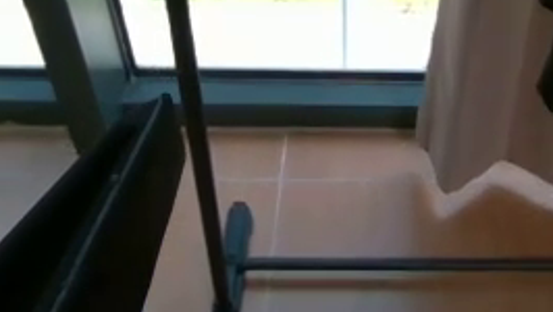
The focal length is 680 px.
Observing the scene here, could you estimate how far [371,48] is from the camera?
1.309 m

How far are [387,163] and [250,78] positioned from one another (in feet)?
1.071

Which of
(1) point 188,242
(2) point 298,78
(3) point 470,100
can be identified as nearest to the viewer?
(3) point 470,100

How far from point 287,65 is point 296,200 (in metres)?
0.301

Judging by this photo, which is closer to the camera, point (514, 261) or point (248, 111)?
point (514, 261)

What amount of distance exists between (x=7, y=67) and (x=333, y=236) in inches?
28.59

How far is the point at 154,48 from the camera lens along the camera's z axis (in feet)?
4.435

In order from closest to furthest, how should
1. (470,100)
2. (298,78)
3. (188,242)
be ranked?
(470,100) → (188,242) → (298,78)

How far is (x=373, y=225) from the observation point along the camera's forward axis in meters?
1.137

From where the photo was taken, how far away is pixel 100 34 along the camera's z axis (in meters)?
1.222

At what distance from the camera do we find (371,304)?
1.029 metres

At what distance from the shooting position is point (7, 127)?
1.395 meters

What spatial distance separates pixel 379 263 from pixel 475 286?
0.508 feet

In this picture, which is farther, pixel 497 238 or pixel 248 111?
pixel 248 111

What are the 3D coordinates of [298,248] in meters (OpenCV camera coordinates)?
(0.038, 0.151, 1.118)

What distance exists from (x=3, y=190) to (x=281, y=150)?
1.620ft

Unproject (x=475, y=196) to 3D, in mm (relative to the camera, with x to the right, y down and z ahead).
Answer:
(352, 73, 1168)

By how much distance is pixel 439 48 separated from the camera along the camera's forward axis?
1.011 m

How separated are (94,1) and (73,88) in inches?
5.93

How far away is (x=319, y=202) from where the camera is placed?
1189mm

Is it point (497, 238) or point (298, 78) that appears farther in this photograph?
point (298, 78)

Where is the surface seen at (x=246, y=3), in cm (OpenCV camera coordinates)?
(-5.2, -28.1, 126.6)

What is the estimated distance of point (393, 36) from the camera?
4.205 ft
